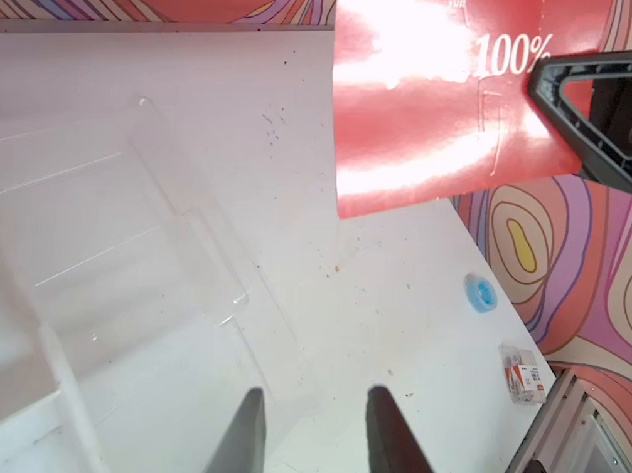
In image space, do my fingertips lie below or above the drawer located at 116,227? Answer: In the image, the fingertips are below the drawer located at 116,227.
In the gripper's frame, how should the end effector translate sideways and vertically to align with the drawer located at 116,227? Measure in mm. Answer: To line the gripper up with the drawer located at 116,227 in its own frame, it should move 204 millimeters left and 151 millimeters down.
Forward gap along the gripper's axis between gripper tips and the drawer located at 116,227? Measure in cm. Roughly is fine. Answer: About 30 centimeters along the axis.
